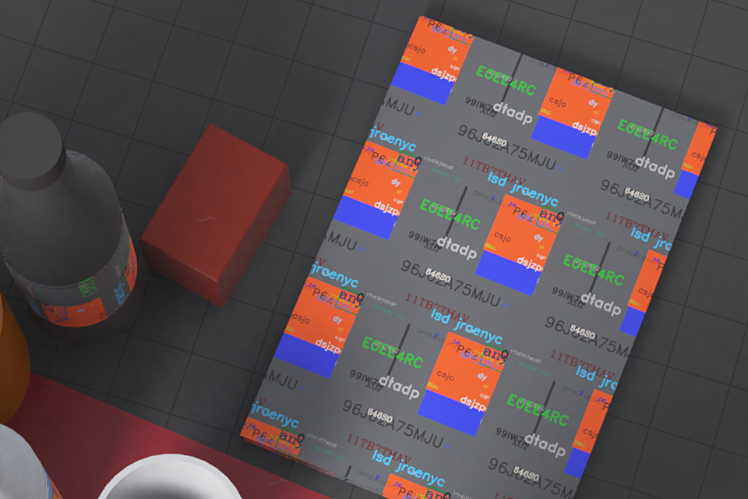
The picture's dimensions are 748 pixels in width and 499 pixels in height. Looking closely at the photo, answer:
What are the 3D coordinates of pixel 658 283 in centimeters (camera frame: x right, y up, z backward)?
(14.6, -1.7, -130.5)

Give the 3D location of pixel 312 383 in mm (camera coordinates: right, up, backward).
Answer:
(-31, -67, -1280)

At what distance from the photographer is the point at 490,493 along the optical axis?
126.5 cm

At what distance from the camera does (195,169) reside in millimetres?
1269

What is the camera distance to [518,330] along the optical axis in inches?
50.71

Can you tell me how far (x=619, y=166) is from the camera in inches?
51.67

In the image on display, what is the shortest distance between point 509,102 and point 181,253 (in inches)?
7.63

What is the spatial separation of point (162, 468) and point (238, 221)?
0.135 metres

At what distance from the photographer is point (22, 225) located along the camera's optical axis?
1.138 meters

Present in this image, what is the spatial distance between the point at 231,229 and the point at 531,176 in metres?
0.162

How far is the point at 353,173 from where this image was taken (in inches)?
51.66

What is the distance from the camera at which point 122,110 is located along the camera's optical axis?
52.42 inches

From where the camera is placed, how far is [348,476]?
4.157ft

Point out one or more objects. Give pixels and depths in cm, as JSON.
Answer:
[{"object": "block", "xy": [216, 214], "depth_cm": 126.3}]

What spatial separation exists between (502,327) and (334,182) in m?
0.117
